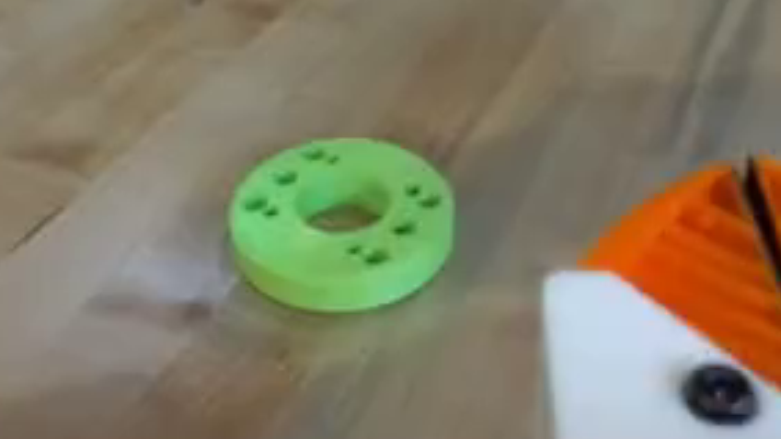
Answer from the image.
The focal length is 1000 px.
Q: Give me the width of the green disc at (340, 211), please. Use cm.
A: 8.6 cm
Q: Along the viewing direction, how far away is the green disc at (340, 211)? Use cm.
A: 41.9 cm
